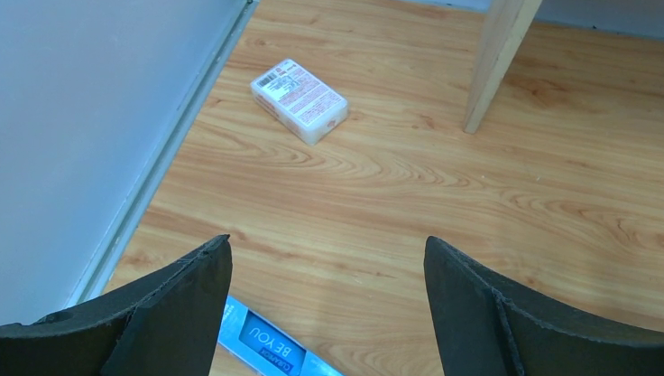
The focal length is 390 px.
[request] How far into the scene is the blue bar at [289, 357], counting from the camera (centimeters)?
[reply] The camera is 32.6 centimeters from the blue bar at [289, 357].
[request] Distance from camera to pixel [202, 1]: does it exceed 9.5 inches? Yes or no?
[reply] Yes
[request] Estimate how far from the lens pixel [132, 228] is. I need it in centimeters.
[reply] Somewhere near 46.6 centimeters.
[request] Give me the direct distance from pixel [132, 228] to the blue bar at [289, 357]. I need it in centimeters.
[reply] Looks like 26.5 centimeters.
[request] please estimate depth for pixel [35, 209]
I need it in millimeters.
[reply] 359 millimeters.
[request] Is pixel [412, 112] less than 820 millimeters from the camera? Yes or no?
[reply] Yes
